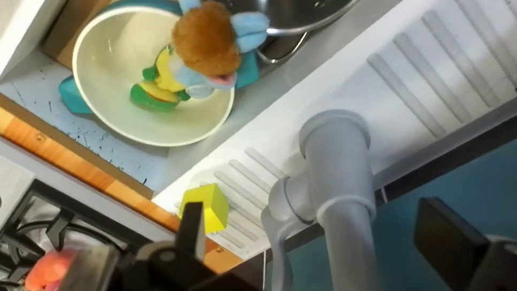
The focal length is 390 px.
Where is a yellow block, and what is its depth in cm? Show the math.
Pixel: (206, 194)
Endpoints: (198, 187), (211, 232)
Size in the image = √((211 - 198)² + (232 - 187)²) = 47 px
Physical size ≈ 3.8 cm
Distance from the camera = focal length · physical size / size in the image = 390 · 3.8 / 47 = 31.5 cm
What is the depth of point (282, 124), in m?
0.280
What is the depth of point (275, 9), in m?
0.280
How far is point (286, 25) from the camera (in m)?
0.268
